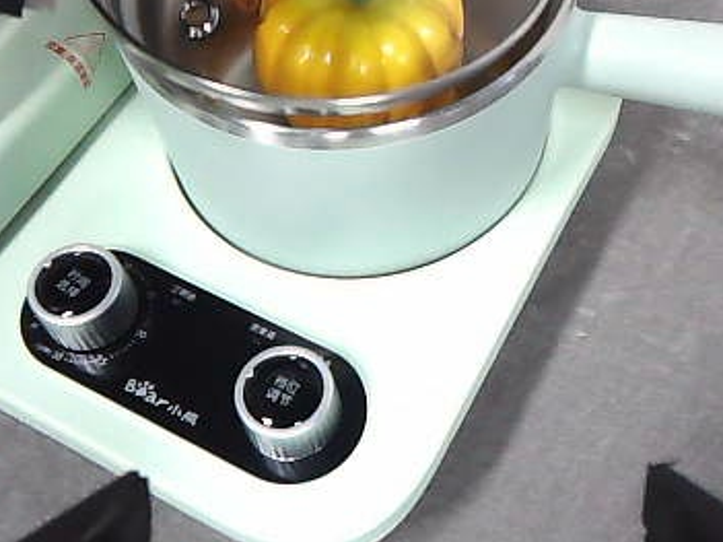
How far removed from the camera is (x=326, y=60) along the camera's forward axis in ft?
1.088

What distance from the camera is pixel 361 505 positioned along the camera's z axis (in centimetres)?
30.0

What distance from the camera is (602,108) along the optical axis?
37.2cm

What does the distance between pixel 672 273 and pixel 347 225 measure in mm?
162

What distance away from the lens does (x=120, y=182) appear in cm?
36.9

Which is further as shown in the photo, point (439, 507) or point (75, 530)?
point (439, 507)

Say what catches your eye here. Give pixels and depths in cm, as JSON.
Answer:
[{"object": "pumpkin", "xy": [357, 15], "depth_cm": 33.6}]

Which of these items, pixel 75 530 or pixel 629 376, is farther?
pixel 629 376

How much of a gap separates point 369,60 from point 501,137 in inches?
2.34

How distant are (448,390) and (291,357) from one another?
0.055 metres

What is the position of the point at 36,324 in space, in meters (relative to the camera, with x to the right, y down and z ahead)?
(-0.116, 0.019, 0.337)

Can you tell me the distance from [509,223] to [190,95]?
133mm

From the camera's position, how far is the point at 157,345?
332mm

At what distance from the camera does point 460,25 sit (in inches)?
13.59

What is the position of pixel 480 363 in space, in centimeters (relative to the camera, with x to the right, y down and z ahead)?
(4.2, 3.2, 32.1)

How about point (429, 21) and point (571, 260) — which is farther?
point (571, 260)

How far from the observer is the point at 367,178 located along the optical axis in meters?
0.289

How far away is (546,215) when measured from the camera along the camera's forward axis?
34.9cm
